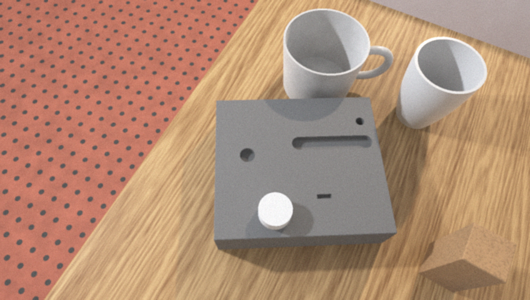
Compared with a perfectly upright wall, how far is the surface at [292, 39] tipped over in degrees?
4

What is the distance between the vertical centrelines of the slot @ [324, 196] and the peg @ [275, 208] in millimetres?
52

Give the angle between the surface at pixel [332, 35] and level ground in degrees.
86

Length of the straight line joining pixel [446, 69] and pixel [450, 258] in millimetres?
219

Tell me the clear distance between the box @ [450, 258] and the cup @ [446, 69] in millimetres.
126

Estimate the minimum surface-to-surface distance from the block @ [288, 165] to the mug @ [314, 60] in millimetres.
9

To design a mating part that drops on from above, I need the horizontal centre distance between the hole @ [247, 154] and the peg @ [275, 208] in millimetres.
68

